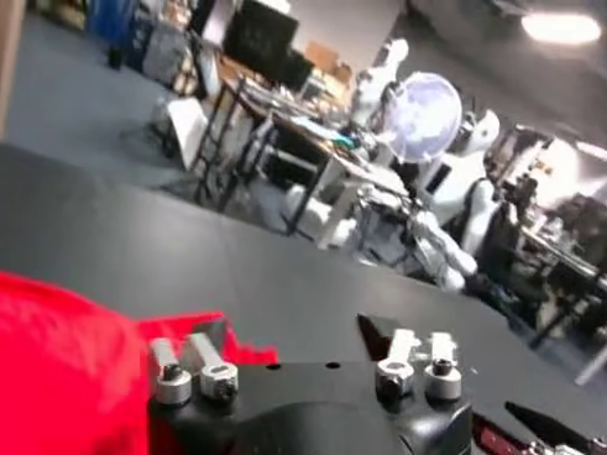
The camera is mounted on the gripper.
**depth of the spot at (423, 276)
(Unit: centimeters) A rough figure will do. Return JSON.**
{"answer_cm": 223}

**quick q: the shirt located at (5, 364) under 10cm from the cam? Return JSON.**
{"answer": false}

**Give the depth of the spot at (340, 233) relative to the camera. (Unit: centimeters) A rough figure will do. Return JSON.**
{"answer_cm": 307}

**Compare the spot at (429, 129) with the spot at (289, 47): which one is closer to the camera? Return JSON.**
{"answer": "spot at (429, 129)"}

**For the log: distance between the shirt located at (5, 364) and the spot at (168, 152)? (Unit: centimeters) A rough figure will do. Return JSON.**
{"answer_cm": 322}

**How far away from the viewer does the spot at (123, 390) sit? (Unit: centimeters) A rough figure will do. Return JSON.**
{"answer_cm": 25}

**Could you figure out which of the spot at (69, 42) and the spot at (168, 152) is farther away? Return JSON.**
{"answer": "spot at (69, 42)"}

